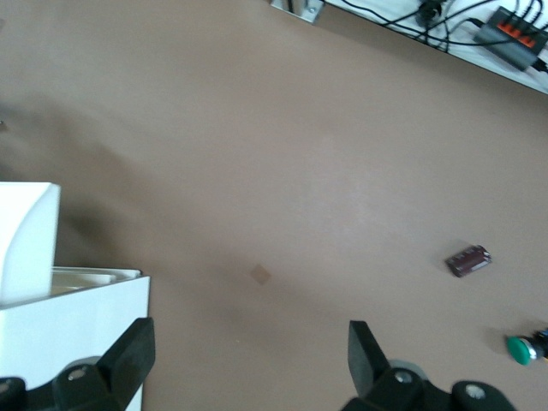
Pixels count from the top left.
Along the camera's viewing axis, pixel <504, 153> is 20.0 inches out.
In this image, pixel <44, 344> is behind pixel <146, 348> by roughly 8.4 inches.
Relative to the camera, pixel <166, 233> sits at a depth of 22.5 inches.
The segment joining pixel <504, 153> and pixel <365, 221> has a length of 9.4 inches.
